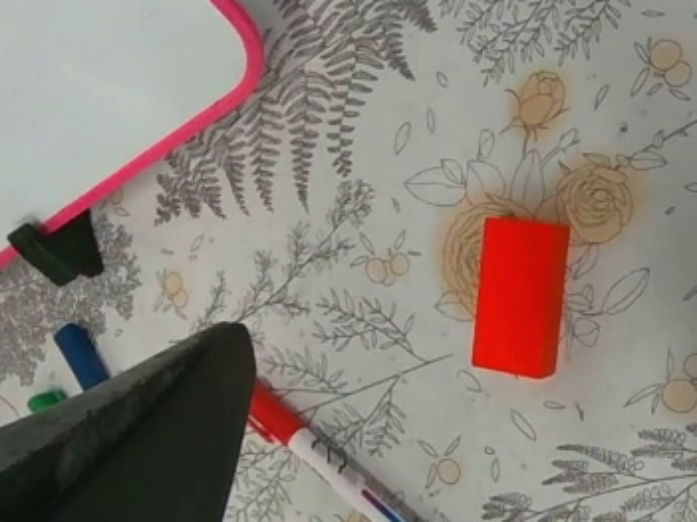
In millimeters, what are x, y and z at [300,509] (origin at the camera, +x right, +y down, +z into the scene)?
(-17, 97, 346)

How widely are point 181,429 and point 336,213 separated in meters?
0.216

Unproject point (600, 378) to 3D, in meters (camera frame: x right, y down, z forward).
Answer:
(0.082, 0.038, 0.271)

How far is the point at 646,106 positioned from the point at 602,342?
77 millimetres

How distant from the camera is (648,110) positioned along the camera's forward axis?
259 millimetres

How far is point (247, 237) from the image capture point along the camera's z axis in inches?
14.17

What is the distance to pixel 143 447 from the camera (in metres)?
0.110

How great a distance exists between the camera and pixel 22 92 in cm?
34.6

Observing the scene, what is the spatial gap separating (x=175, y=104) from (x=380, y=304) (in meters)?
0.108

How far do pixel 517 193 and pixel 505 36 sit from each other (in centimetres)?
5.4

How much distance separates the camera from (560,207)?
0.278 meters

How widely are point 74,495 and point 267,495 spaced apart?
0.888 feet

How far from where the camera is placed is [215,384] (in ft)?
0.445

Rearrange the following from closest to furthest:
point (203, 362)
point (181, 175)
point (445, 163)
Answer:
point (203, 362) → point (445, 163) → point (181, 175)

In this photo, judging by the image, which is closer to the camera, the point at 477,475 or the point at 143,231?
the point at 477,475

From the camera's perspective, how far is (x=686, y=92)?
0.252 meters

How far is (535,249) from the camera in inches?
10.62

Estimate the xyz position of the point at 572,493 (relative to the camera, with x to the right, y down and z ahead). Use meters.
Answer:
(0.074, 0.077, 0.277)

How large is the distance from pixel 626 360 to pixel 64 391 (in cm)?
27.2

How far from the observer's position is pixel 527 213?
28.5 cm

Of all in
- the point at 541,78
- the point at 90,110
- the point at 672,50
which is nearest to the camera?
the point at 672,50

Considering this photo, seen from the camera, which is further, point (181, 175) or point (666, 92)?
point (181, 175)
